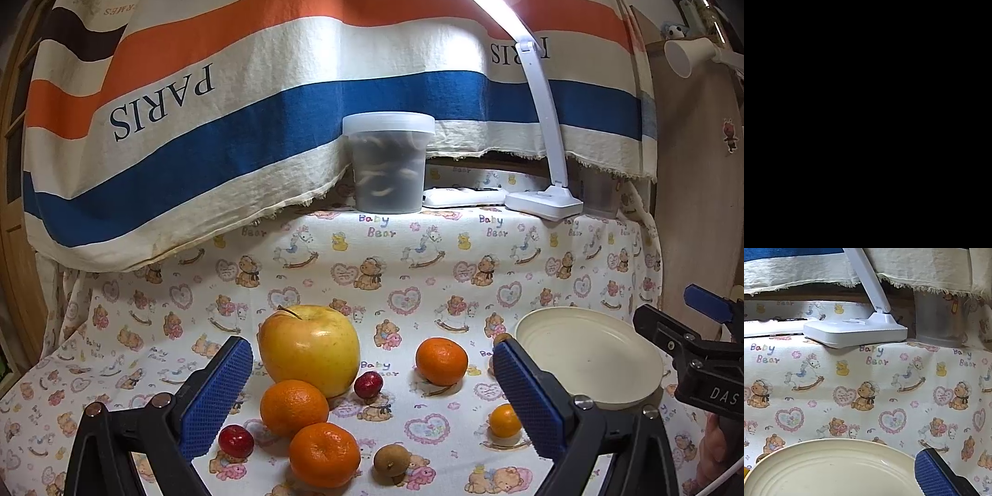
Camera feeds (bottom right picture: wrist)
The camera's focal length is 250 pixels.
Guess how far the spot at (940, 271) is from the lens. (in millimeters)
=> That's 255mm.
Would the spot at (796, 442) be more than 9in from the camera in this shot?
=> yep
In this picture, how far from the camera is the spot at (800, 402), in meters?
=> Close to 0.30m.
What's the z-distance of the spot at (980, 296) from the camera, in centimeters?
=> Depth: 25cm.
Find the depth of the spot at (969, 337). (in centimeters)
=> It's about 39cm away.
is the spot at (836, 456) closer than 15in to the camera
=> yep
